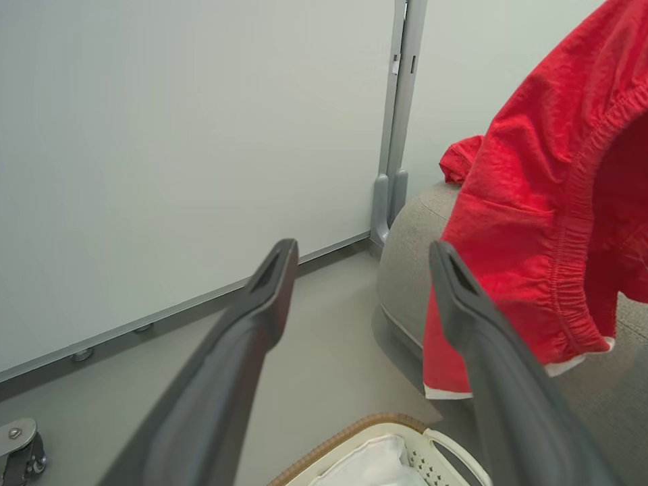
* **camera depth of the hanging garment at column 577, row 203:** 16.4 centimeters
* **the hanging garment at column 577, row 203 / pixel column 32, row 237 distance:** 61.8 centimeters
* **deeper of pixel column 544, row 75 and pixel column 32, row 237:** Pixel column 32, row 237
